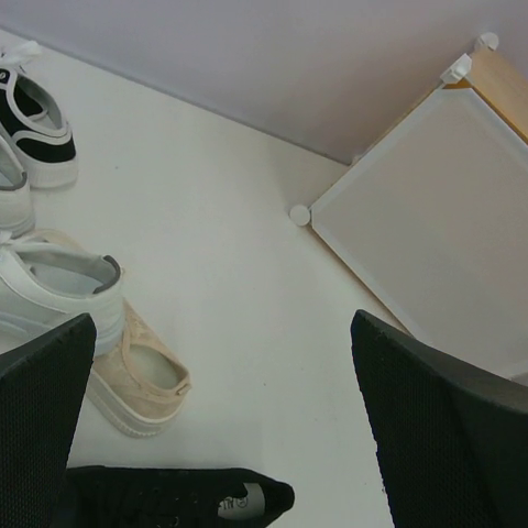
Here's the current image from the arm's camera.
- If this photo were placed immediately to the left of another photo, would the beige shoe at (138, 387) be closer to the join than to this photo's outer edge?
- no
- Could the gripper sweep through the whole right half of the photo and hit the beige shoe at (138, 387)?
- no
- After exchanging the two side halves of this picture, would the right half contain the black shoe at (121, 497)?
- yes
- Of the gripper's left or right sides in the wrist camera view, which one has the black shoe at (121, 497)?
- left
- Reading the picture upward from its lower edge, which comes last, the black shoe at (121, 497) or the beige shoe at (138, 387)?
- the beige shoe
